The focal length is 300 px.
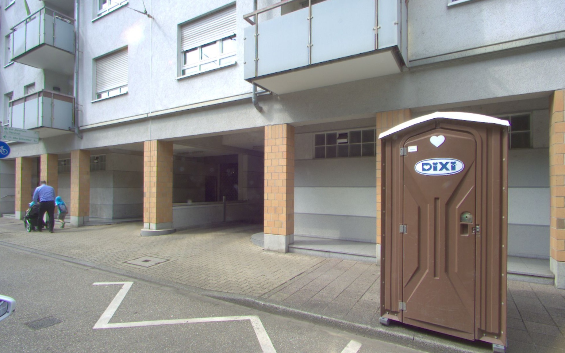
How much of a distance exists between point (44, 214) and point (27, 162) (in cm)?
592

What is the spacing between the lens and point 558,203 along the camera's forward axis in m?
4.46

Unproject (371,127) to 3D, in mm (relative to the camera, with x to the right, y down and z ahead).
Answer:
(2114, -1106, 7141)

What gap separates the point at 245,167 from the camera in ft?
42.8

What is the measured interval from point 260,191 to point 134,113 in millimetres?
6144

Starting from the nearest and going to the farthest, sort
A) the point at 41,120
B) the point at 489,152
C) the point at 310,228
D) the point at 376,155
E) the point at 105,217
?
the point at 489,152 < the point at 376,155 < the point at 310,228 < the point at 41,120 < the point at 105,217

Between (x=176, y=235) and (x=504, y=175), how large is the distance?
8.19 metres

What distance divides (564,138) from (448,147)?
289cm

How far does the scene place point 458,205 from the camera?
9.53 ft

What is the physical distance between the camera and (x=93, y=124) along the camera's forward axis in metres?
10.7

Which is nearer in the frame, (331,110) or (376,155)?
(331,110)

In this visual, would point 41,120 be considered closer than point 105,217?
Yes

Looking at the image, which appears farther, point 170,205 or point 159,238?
point 170,205

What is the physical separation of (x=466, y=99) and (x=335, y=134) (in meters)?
3.16

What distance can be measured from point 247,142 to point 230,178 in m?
6.22

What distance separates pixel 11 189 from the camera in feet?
51.3

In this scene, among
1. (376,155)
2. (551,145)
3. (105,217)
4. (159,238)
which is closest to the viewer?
(551,145)

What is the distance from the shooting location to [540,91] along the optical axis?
15.0 feet

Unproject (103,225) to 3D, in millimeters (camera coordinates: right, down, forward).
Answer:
(-6628, 1742, 11135)

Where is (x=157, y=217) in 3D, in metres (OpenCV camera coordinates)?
(-3.76, 1.18, 9.04)

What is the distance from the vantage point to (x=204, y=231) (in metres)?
9.41

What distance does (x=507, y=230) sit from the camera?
2.69 metres

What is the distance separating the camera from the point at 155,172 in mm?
9098
